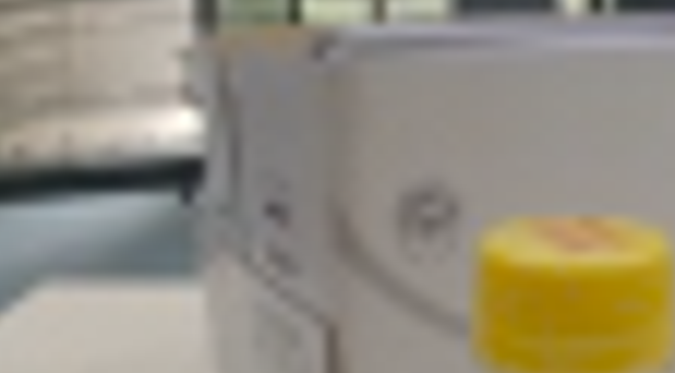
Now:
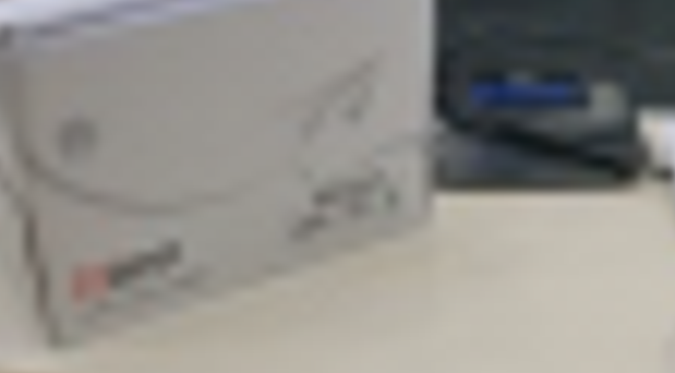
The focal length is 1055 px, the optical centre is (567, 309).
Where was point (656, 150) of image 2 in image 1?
out of view
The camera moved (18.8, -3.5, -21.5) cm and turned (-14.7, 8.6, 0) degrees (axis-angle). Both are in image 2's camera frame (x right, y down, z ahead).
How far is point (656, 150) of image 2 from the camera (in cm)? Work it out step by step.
In image 1: out of view, so can't triangulate
Depth by eye ~ 98.2 cm
